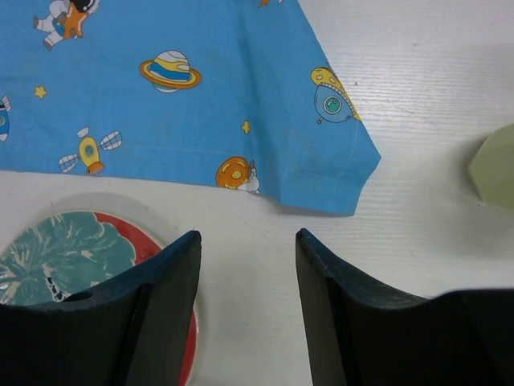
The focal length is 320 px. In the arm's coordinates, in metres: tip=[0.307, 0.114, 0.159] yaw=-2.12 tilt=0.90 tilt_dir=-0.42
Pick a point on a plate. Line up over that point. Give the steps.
Plate: pixel (72, 251)
Spot straight below the gripper: (277, 219)
Offset right in the picture ≈ -0.195 m
Offset up in the picture ≈ -0.029 m
Picture right, in the arm's axes = (cos(yaw), sin(yaw)) = (cos(-2.12), sin(-2.12)) = (-0.522, -0.853)
Picture up, in the arm's axes = (-sin(yaw), cos(yaw)) = (0.853, -0.522)
Move = offset right · picture right + offset up · picture up = -0.195 · (-0.522, -0.853) + (-0.029) · (0.853, -0.522) = (0.077, 0.181) m
Goal = tip + move = (0.307, 0.114) + (0.077, 0.181) = (0.384, 0.295) m
Distance to move = √(0.077² + 0.181²) = 0.197 m
Lined up already (within 0.02 m)? 0.197 ≥ 0.02, so no
